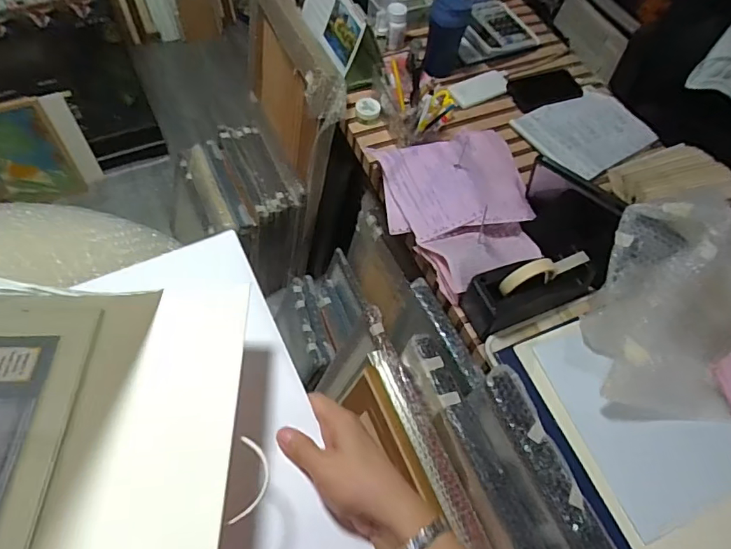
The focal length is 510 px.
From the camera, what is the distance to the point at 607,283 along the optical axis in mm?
751

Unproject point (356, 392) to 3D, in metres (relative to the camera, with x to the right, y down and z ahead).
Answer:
(-0.016, 0.205, 0.892)

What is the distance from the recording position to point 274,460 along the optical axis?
43.7 centimetres

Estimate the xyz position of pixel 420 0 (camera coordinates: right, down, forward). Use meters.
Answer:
(0.129, -0.639, 1.187)

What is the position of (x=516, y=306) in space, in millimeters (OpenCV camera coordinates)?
(229, 49, 774)

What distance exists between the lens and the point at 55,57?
1.629m

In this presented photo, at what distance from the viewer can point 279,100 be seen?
1.289m

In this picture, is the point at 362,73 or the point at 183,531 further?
the point at 362,73

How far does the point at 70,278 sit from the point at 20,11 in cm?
121.2

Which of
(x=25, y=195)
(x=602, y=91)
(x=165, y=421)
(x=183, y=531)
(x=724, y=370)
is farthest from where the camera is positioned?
(x=25, y=195)

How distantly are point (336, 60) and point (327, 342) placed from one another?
66.0 centimetres

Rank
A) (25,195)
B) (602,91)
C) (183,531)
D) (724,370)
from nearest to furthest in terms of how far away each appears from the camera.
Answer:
(183,531) → (724,370) → (602,91) → (25,195)

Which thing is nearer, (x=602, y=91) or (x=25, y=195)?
(x=602, y=91)

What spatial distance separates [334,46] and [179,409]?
902mm

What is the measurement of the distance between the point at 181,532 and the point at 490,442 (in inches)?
20.17

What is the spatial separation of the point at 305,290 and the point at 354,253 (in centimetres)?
17.4

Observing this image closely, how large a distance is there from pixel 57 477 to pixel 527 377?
600 millimetres

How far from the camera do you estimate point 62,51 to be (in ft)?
5.353

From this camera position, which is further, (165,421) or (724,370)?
(724,370)

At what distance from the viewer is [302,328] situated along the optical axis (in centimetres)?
133.7

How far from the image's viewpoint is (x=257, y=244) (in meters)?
1.345

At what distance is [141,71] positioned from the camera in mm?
2217

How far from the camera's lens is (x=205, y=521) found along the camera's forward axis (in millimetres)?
342
